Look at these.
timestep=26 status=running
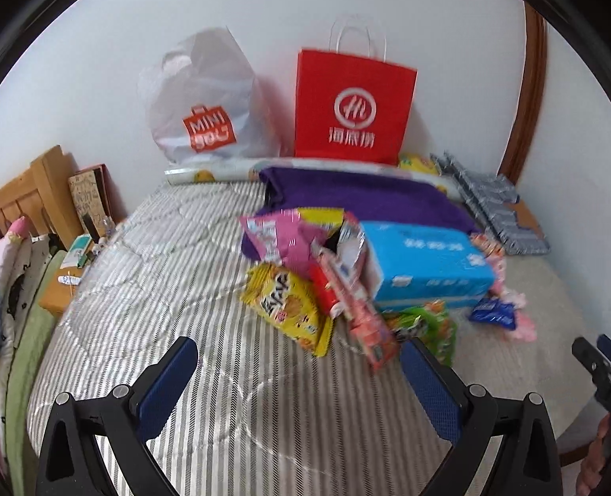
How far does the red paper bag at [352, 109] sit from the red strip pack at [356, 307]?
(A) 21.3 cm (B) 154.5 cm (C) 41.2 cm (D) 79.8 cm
(C)
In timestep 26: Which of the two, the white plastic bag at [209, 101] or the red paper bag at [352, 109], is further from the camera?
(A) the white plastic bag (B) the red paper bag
(B)
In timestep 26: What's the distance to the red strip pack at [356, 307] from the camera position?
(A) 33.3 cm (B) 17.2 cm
(B)
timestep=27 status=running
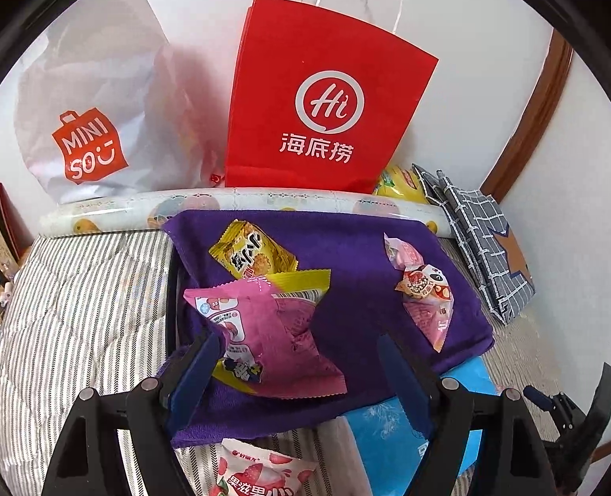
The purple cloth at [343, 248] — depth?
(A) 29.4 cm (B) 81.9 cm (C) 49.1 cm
(A)
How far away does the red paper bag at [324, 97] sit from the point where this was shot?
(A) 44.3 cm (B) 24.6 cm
(B)
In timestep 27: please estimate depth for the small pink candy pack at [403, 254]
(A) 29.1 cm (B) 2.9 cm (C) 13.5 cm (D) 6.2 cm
(A)
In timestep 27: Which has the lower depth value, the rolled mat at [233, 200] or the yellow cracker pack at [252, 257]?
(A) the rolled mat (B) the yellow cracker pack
(B)
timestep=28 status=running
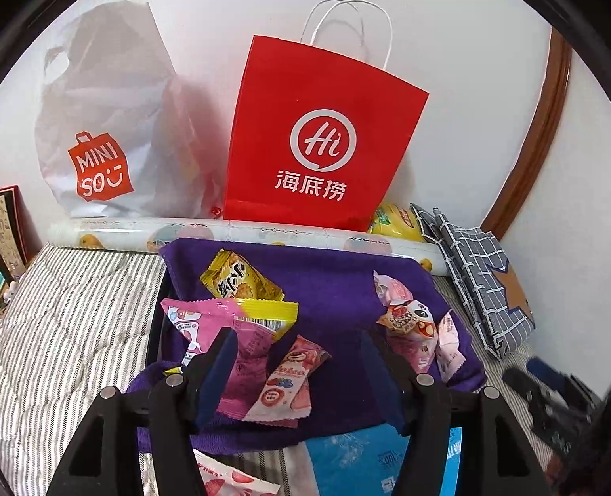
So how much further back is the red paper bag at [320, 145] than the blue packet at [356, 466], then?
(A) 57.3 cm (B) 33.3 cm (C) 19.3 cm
(C)
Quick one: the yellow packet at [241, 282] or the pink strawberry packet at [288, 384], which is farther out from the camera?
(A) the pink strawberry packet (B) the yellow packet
(B)
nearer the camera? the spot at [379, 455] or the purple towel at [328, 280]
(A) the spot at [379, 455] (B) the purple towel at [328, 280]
(A)
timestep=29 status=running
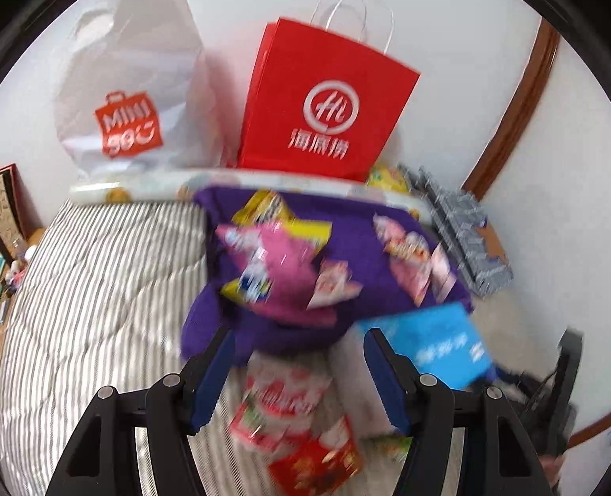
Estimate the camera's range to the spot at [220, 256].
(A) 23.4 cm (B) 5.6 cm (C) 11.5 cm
(A)
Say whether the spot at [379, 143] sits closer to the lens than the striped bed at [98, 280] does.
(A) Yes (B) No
(B)
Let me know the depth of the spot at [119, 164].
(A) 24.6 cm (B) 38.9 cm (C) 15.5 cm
(A)
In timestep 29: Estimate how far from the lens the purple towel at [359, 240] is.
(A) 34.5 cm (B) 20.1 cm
(A)
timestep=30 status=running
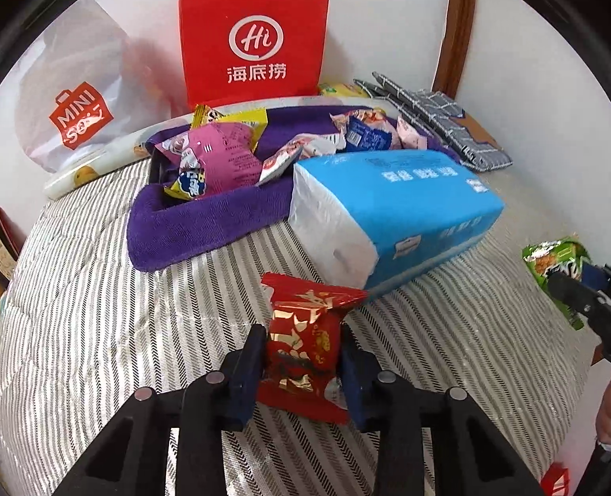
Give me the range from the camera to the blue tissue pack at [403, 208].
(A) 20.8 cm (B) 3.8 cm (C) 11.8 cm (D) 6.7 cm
(C)
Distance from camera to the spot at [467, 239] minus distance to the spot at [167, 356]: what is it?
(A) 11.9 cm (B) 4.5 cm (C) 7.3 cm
(B)
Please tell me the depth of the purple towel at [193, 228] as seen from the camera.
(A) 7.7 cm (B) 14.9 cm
(B)
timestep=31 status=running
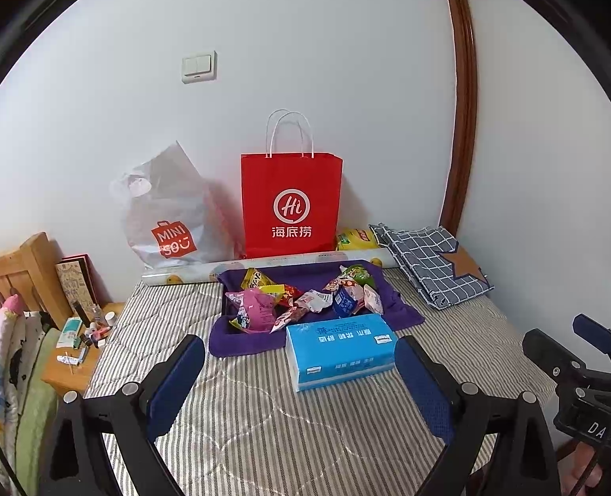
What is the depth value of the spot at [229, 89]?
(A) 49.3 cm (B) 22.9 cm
(A)
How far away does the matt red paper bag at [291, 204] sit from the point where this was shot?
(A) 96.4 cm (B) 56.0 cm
(B)
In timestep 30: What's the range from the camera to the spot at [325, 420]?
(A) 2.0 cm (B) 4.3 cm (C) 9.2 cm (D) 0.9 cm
(C)
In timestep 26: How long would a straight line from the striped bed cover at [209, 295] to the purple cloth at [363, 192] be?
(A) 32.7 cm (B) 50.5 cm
(A)
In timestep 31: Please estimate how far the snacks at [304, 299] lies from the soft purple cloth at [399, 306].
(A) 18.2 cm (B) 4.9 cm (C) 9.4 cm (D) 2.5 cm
(A)
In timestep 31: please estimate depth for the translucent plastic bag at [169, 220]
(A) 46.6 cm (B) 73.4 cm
(A)
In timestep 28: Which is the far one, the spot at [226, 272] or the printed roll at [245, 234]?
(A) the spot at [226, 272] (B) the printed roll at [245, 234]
(B)
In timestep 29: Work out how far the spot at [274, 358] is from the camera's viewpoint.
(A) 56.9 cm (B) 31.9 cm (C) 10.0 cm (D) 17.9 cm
(D)
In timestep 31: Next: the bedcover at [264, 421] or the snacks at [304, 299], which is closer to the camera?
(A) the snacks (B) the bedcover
(B)
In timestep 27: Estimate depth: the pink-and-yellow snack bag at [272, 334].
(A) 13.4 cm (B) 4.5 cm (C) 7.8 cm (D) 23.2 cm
(A)
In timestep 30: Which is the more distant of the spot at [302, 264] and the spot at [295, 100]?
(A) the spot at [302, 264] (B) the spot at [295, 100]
(B)
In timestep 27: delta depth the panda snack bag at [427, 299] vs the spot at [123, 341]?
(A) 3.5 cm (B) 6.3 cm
(B)
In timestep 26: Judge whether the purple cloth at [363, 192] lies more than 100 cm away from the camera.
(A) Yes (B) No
(B)
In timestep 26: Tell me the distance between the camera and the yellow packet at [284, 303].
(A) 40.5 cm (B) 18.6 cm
(B)
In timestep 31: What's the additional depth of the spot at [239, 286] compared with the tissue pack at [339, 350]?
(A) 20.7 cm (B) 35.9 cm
(A)
